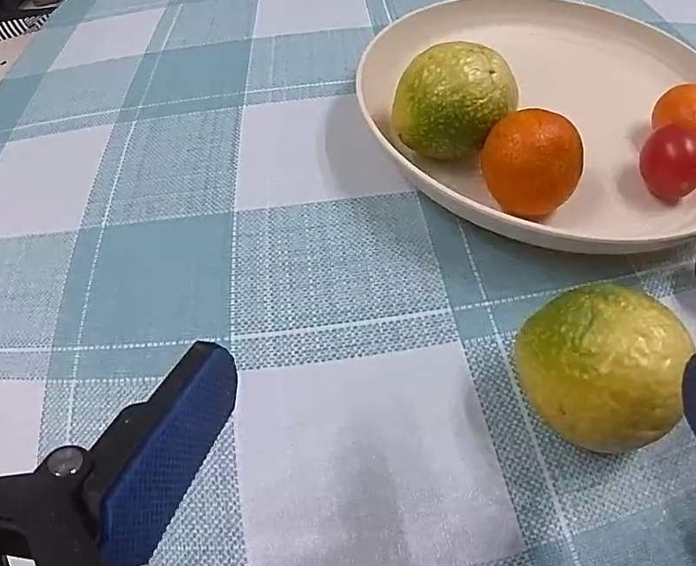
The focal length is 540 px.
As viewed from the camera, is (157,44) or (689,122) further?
(157,44)

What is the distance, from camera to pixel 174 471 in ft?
0.302

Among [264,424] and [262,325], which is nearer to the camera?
[264,424]

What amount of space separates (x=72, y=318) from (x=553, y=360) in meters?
0.170

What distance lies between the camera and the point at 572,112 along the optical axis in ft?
0.783

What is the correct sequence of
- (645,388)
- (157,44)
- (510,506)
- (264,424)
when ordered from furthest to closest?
(157,44)
(264,424)
(510,506)
(645,388)

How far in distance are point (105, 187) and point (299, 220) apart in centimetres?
10.0

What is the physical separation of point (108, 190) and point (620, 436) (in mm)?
226

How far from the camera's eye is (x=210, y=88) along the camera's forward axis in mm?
275

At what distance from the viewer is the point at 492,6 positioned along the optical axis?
27.3 centimetres

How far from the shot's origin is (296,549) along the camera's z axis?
13.9cm

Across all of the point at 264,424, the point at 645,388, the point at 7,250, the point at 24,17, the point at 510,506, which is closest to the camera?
the point at 645,388

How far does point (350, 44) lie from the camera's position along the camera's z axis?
0.295 meters

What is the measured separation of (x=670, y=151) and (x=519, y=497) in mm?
146

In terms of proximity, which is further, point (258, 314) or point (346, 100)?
point (346, 100)

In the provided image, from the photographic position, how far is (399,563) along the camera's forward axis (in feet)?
0.442

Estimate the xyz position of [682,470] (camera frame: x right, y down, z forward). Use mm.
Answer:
(99, 64, 137)

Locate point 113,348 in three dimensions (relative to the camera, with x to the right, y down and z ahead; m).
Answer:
(-0.085, 0.026, 0.182)

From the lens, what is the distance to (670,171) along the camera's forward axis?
0.183 metres

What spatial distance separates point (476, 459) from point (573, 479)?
0.098ft

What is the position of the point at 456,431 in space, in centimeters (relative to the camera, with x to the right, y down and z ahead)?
(3.1, 4.6, 15.7)

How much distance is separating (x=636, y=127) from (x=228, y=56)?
23.4 centimetres

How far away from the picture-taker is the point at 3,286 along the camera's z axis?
0.657 ft
